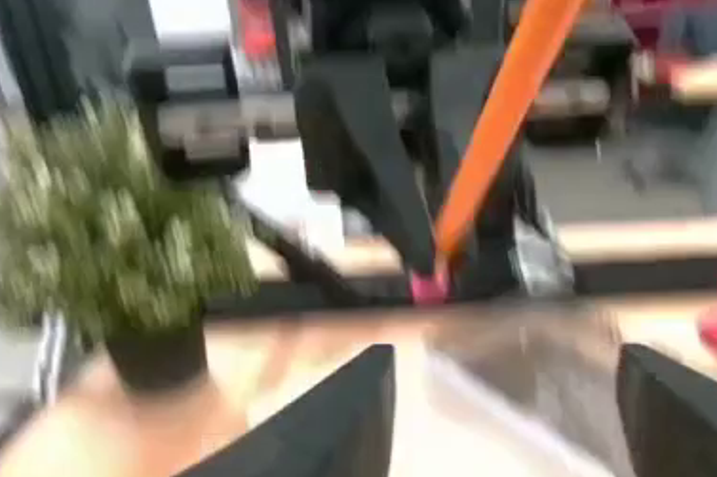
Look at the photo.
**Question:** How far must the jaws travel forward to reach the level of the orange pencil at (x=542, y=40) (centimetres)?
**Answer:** 1.0 centimetres

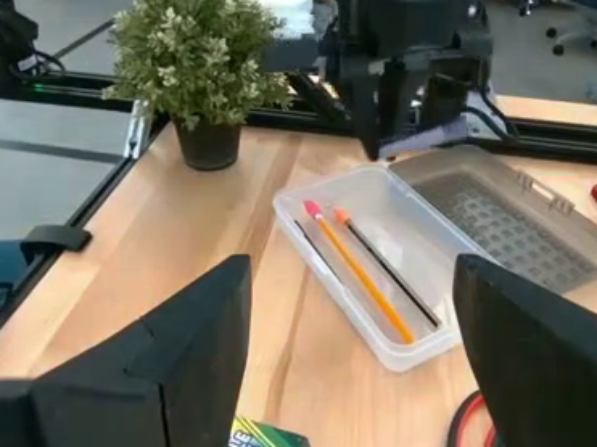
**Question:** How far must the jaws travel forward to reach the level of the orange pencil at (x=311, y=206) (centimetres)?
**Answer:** 40.0 centimetres

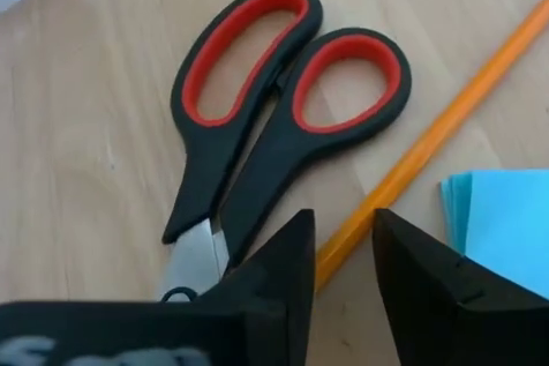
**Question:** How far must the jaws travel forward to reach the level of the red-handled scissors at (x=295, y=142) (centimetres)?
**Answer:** 1.3 centimetres

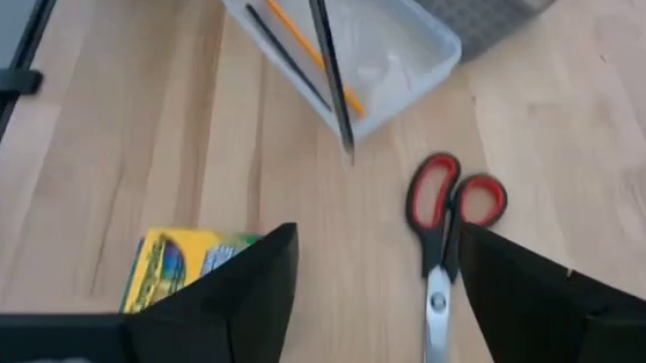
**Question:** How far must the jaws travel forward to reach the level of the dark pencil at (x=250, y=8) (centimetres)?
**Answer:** 31.7 centimetres

